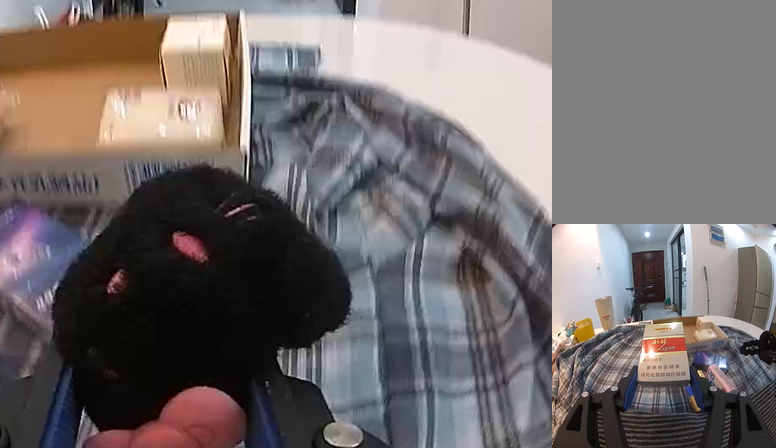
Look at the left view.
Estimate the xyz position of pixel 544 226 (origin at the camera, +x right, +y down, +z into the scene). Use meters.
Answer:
(0.144, 0.002, 0.252)

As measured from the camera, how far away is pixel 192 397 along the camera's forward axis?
0.093 m

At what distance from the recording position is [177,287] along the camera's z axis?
3.66 inches

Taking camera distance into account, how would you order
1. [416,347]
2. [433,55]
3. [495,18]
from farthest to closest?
[495,18], [433,55], [416,347]

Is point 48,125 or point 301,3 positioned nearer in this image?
point 48,125

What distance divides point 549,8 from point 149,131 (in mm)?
1634

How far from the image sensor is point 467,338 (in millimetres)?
235

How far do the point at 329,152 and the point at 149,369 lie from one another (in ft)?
0.715

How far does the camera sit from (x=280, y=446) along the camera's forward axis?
0.079 metres

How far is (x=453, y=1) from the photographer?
1431mm

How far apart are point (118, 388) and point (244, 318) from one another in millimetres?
29

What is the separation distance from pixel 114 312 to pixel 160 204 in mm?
24

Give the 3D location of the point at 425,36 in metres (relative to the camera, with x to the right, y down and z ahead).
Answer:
(0.165, -0.191, 0.513)

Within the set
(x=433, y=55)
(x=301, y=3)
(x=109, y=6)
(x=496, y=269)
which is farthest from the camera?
(x=301, y=3)

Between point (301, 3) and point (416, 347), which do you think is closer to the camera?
point (416, 347)

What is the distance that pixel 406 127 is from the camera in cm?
31.3

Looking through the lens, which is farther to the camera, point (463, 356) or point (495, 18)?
point (495, 18)

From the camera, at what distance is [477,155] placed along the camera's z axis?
283 mm

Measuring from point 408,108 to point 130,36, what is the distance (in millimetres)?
225

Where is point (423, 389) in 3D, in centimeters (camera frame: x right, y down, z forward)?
(6.4, 6.9, 20.7)

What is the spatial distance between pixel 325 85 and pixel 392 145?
8.0 cm

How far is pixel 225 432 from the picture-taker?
93 millimetres

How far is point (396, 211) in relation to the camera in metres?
0.272
